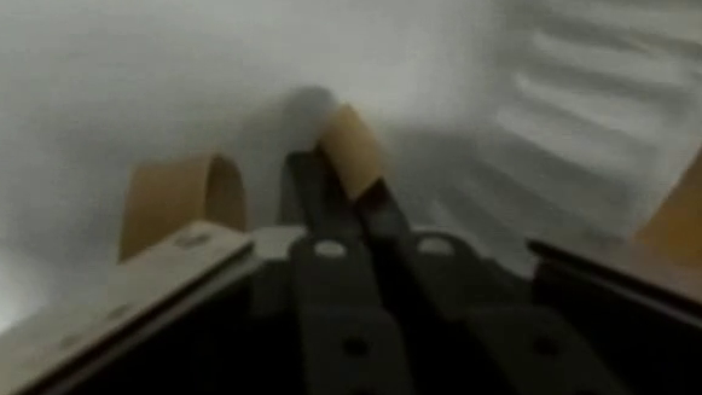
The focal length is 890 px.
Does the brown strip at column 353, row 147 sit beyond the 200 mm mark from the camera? No
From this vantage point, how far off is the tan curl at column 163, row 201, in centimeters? ~14.7 cm
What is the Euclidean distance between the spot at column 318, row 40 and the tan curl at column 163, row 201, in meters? ~0.043 m
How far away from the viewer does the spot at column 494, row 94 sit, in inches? ~6.6 in
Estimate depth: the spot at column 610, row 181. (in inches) ~6.4 in
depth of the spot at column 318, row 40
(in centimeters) ~16.4 cm
